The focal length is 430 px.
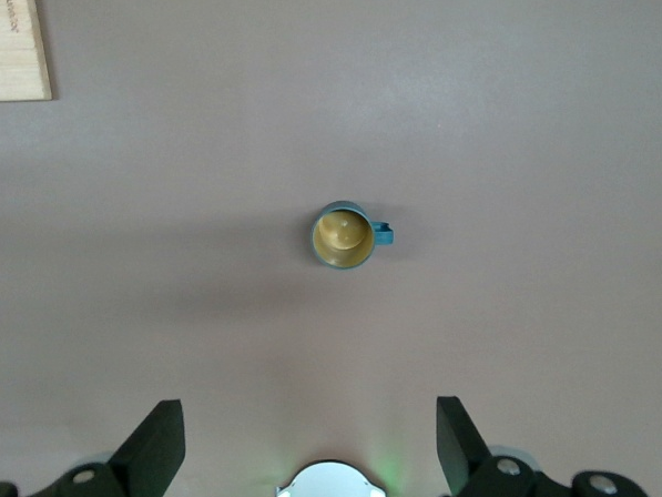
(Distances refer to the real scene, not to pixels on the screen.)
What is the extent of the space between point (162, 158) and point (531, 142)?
1.732 ft

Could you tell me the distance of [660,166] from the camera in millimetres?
592

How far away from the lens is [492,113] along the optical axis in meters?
0.588

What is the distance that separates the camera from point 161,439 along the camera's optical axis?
132 mm

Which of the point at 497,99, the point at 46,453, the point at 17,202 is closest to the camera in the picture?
the point at 497,99

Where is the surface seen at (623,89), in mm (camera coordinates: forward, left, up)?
(572, -399, 217)

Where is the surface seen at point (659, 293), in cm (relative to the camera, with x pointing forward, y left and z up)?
(63.4, -49.7, -6.8)

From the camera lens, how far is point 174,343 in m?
0.694

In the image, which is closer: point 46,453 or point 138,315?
point 138,315

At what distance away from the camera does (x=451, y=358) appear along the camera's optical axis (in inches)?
26.62

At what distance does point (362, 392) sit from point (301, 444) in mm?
144

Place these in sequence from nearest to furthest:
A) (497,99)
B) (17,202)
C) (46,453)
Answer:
(497,99), (17,202), (46,453)

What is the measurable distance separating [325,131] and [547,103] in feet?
1.012

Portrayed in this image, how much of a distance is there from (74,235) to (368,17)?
53.6 cm

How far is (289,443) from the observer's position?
727 mm

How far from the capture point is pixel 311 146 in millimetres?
612

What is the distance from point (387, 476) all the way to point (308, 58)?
681 millimetres

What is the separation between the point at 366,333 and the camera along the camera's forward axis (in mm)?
674

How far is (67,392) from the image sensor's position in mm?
724

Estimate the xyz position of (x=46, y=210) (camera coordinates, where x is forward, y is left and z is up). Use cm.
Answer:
(65.2, 43.1, 5.8)

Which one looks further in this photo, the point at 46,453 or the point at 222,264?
the point at 46,453

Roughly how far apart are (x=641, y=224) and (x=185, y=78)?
68.6 centimetres

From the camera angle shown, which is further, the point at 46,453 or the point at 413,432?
the point at 46,453
